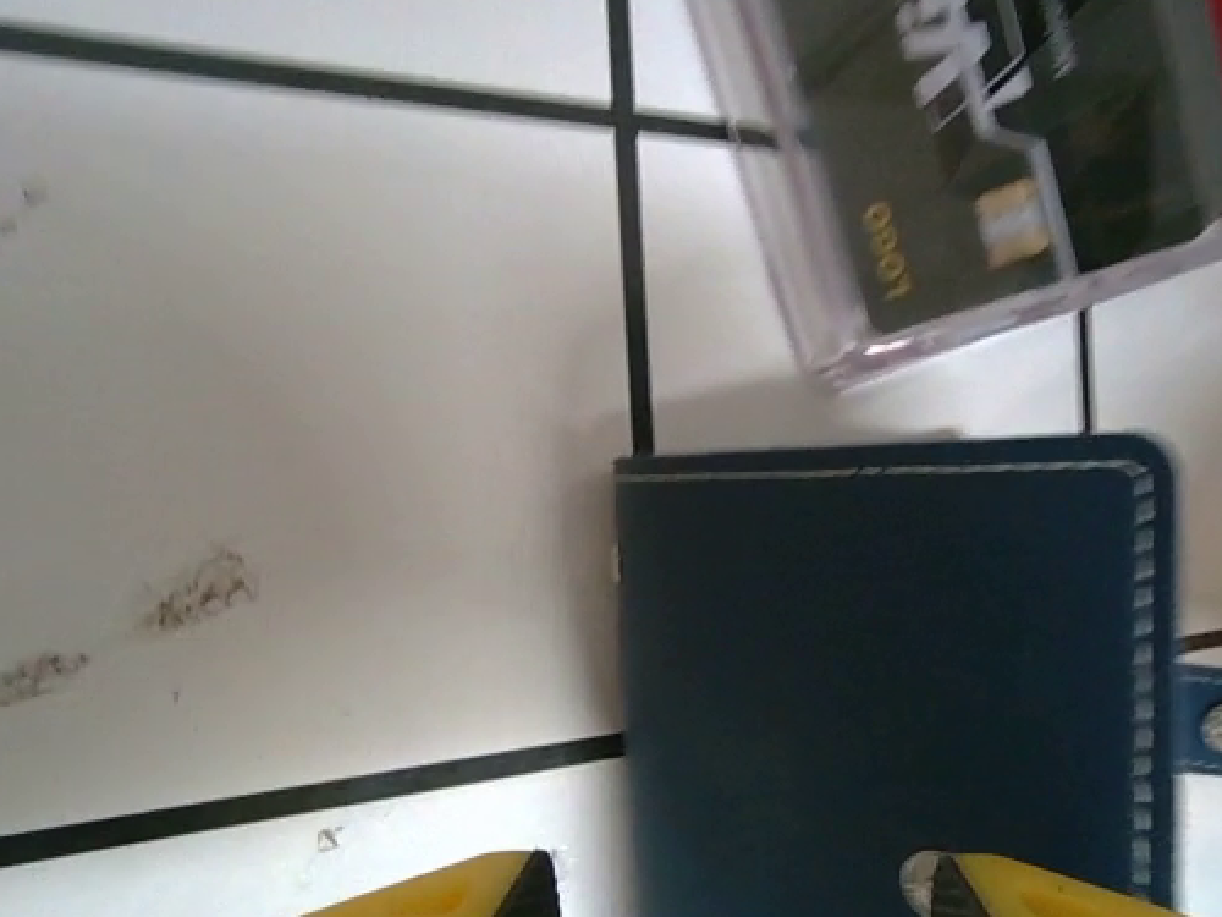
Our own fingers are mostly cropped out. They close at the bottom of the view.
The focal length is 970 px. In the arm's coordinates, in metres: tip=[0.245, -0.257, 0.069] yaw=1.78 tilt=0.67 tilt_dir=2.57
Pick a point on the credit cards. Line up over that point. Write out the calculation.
Credit cards: at (1030, 101)
Where the gripper would land: (543, 766)
Error right in the image ≈ 0.061 m
Error up in the image ≈ 0.100 m
Image right, in the arm's axes = (cos(yaw), sin(yaw)) = (cos(1.78), sin(1.78)) = (-0.208, 0.978)
Image up, in the arm's axes = (-sin(yaw), cos(yaw)) = (-0.978, -0.208)
Move = error right · image right + error up · image up = 0.061 · (-0.208, 0.978) + 0.100 · (-0.978, -0.208) = (-0.110, 0.039) m
Goal = tip + move = (0.245, -0.257) + (-0.110, 0.039) = (0.135, -0.218) m
Length of the move = √((-0.110)² + 0.039²) = 0.117 m
Lined up before moving (within 0.02 m)? 0.117 ≥ 0.02, so no
